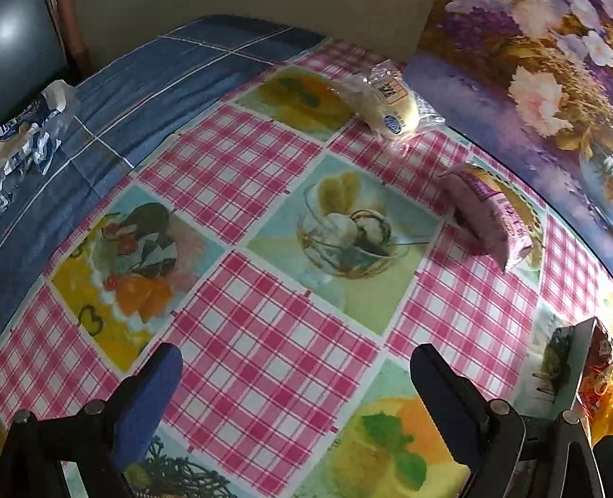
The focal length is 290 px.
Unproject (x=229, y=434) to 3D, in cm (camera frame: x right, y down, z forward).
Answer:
(-4.6, 11.2, 14.6)

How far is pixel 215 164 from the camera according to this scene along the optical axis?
23.6cm

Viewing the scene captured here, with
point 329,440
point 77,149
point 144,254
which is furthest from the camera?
point 77,149

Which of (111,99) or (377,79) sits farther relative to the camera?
(111,99)

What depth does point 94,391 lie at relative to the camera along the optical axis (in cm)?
14.4

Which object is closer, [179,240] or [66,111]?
[179,240]

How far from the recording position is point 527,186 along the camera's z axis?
10.83 inches

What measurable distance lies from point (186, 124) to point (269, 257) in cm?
17.4

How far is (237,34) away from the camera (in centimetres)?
37.6

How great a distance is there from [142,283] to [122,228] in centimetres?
5.5

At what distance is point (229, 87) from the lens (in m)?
0.293

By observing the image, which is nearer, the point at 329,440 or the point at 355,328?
the point at 329,440

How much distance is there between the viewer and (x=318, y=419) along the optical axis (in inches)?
6.12

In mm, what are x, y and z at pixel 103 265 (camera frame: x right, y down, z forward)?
(-157, 11, 186)

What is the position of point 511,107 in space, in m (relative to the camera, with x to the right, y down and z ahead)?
(0.230, -0.161, 0.237)

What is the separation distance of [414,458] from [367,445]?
0.037 metres

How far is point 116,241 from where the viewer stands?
0.643 feet

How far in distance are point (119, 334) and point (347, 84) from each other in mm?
302

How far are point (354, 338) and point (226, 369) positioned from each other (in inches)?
3.31

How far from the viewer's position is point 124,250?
0.193 metres

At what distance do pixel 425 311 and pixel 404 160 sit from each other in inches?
5.75

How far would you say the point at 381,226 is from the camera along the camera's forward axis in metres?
0.222

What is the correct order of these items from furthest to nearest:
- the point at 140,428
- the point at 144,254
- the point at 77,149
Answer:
the point at 77,149
the point at 144,254
the point at 140,428
